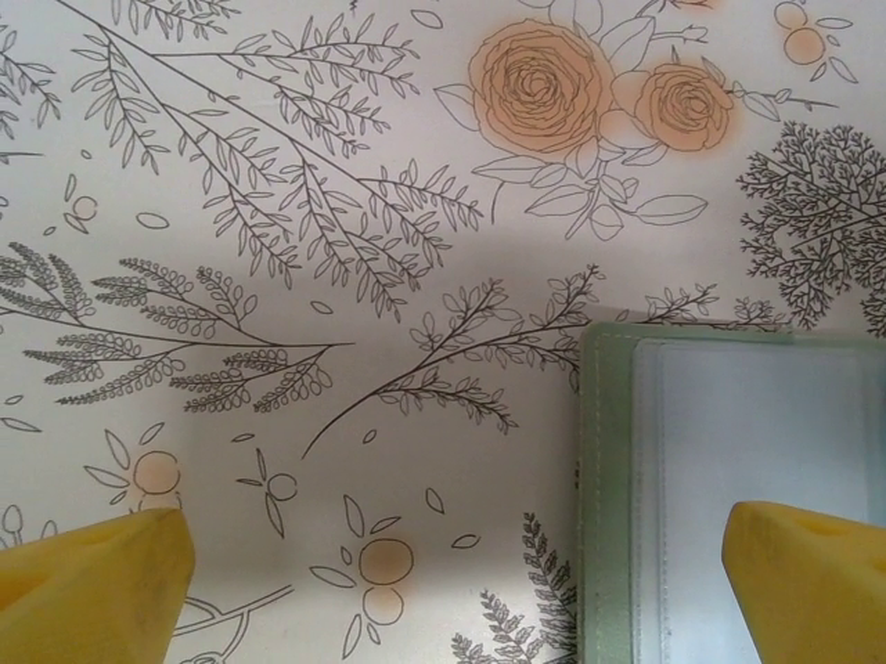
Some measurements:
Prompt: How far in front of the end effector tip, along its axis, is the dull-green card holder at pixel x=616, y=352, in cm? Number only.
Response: 4.6

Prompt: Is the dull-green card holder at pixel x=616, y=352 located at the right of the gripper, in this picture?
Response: Yes.

